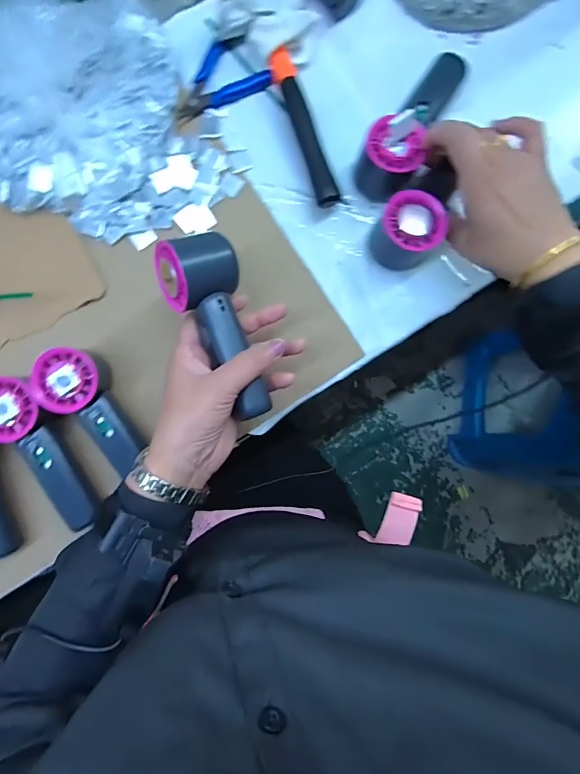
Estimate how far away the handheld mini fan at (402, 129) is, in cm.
40.7
